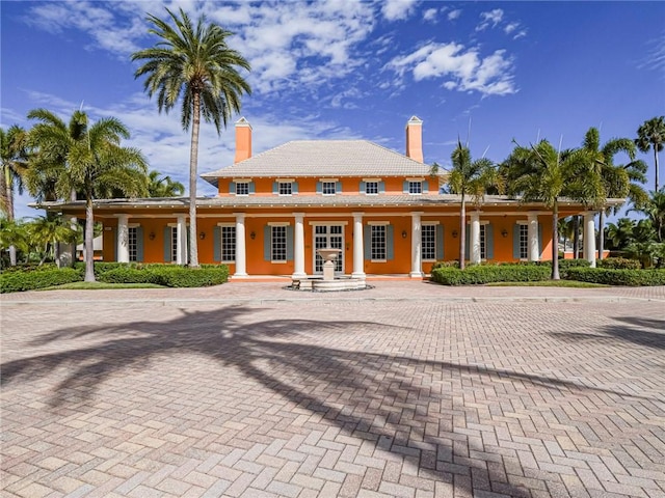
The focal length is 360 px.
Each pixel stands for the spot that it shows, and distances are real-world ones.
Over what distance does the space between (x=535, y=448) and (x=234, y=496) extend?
101 inches

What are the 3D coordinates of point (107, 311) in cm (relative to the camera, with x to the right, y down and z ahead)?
(-678, 190, 1090)

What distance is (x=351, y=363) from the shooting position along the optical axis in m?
5.65

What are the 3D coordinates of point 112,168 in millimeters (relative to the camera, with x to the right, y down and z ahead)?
(-11494, -4212, 18906)

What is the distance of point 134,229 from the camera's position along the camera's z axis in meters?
22.0

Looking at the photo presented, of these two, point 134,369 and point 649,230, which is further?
point 649,230

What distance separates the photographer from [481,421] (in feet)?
12.2

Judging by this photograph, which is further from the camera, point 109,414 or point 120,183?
point 120,183

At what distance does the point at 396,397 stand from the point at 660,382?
3.64 meters

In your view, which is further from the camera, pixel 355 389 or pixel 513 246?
pixel 513 246

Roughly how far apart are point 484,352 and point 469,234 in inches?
652

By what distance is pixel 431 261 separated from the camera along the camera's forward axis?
72.0 feet

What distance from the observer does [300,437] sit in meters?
3.39

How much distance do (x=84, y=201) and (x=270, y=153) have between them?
39.4ft

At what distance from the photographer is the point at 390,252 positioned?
72.3ft

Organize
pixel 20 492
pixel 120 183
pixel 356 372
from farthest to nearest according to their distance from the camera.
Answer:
pixel 120 183 → pixel 356 372 → pixel 20 492

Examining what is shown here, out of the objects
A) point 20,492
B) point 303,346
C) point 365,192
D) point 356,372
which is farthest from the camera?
point 365,192

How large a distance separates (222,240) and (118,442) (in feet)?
64.1

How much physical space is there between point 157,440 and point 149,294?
1289 cm

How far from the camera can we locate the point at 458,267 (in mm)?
19625

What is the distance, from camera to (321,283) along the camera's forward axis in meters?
16.2

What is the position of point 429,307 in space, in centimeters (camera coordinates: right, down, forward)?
(310, 187, 1153)

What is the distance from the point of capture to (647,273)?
55.1 feet
